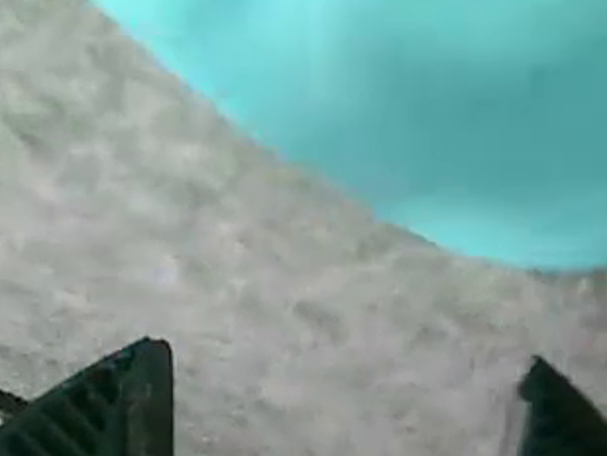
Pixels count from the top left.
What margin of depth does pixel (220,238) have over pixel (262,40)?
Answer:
about 33 millimeters
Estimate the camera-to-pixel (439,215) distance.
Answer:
about 153 millimeters
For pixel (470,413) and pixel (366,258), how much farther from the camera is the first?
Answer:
about 35 millimeters
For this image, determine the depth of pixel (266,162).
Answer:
about 151 millimeters
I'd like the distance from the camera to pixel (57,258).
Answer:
about 176 millimeters
